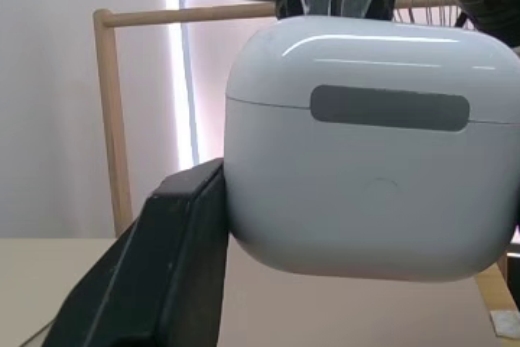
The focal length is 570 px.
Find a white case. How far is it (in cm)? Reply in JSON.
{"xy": [379, 138], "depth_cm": 8.7}
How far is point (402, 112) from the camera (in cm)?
8.6
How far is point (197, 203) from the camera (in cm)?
8.4
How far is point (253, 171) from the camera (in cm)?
9.1
